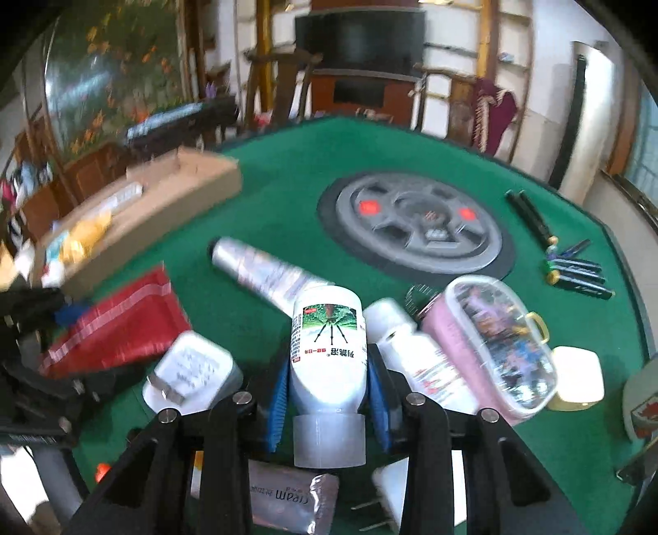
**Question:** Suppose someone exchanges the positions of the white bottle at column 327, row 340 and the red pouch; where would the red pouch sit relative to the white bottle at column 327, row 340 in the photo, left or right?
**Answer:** right

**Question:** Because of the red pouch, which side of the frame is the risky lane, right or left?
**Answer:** left

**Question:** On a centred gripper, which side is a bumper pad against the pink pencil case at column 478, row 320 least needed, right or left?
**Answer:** left

